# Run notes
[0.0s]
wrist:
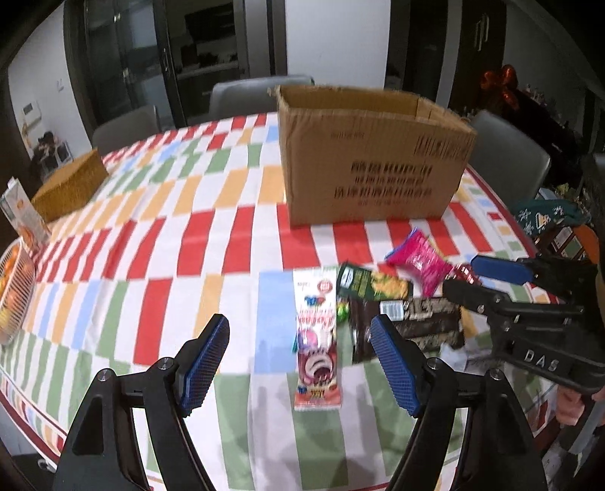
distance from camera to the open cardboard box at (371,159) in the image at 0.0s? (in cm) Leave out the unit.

21.9

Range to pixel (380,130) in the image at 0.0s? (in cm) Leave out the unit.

19.1

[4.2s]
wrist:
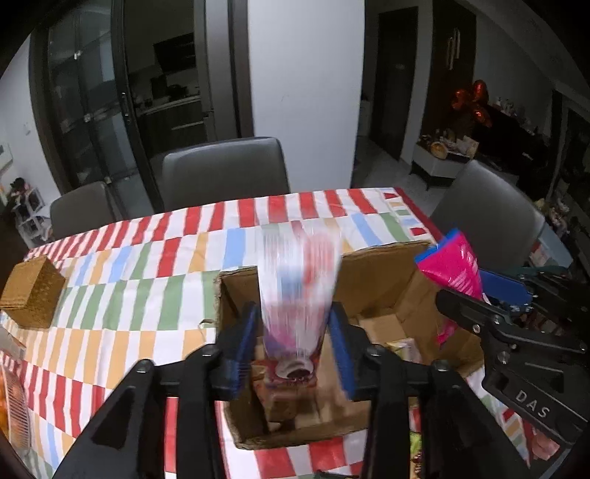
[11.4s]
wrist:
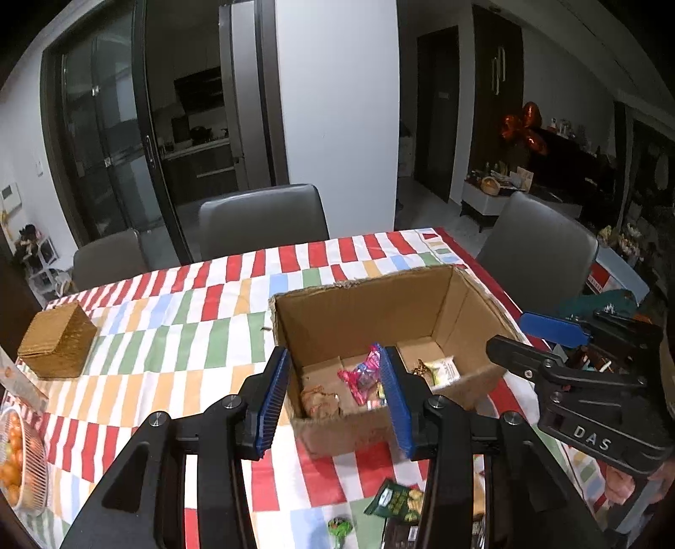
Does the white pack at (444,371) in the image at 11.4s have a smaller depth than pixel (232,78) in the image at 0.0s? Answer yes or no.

Yes.

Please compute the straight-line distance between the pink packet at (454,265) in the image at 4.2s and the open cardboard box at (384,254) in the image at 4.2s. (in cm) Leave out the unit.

10.3

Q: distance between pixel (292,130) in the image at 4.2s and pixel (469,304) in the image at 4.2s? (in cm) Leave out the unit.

125.5

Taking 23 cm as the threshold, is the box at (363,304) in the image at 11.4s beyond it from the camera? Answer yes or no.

Yes.

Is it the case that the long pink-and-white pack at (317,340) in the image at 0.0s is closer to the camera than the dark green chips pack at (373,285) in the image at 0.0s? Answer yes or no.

Yes.

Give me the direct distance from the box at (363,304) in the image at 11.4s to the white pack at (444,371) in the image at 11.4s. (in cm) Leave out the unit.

15.2

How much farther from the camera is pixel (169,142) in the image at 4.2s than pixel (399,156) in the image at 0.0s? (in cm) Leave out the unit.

242.7

